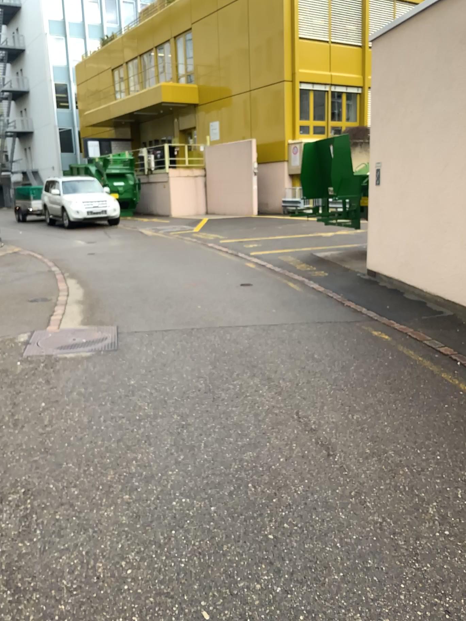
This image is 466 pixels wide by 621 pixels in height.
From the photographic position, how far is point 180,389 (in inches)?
159

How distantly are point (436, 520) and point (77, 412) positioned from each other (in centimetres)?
228

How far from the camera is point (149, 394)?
3954 mm

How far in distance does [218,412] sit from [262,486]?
911 mm

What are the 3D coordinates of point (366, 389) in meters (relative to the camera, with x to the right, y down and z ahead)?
(0.99, 0.59, 4.07)

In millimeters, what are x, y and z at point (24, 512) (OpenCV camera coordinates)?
(-993, 962, 2616)

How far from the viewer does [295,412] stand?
12.1 feet

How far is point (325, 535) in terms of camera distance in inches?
97.0

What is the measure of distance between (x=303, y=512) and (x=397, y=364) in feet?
7.28

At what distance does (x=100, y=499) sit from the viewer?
2.72 meters

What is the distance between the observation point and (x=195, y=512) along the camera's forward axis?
2616mm

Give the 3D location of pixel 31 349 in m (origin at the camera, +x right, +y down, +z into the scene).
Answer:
(-1.78, 0.34, 4.84)

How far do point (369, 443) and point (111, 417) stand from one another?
1642 millimetres

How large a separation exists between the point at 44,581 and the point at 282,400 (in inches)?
81.6

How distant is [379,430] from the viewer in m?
3.44

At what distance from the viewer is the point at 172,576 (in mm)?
2217

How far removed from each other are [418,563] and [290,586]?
56 centimetres

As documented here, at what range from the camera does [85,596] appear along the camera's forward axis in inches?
83.1
